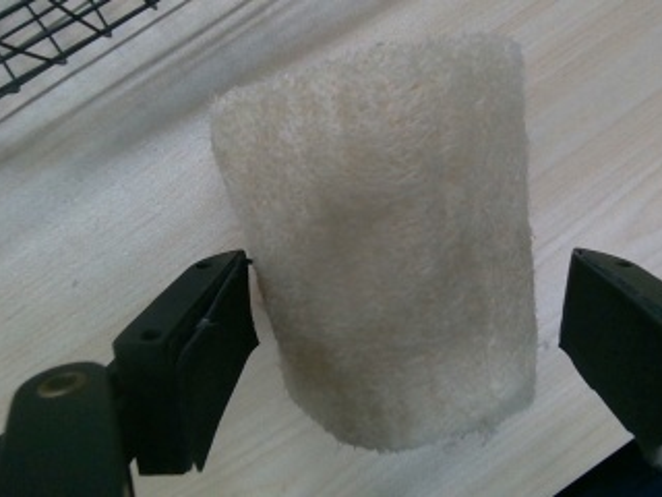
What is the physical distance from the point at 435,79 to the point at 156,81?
0.094 meters

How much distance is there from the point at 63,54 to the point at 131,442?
3.70 inches

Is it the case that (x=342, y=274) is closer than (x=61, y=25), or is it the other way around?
(x=342, y=274)

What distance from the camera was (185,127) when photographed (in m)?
0.127

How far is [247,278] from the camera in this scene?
9.6 cm

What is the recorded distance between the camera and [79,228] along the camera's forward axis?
0.130 m

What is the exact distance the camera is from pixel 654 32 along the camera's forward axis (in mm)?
134

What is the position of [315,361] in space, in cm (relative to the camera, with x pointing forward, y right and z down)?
(7.5, -0.2, 1.9)

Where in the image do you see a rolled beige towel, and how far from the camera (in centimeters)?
(381, 239), 6.3 centimeters

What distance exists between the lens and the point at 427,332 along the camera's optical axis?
0.224 feet

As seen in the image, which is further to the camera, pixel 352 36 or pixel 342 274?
pixel 352 36

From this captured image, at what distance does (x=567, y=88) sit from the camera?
0.135 metres

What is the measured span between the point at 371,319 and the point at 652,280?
0.053 meters

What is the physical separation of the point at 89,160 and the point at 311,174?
9.1 centimetres

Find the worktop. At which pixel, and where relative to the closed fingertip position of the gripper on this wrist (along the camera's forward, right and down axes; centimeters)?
(650, 133), offset (2.8, 8.8, -4.6)

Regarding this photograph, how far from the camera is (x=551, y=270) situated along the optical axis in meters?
0.146

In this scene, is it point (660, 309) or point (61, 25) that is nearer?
point (660, 309)

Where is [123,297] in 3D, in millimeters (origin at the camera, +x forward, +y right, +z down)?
(135, -60, 14)

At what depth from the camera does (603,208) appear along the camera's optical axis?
0.143 m
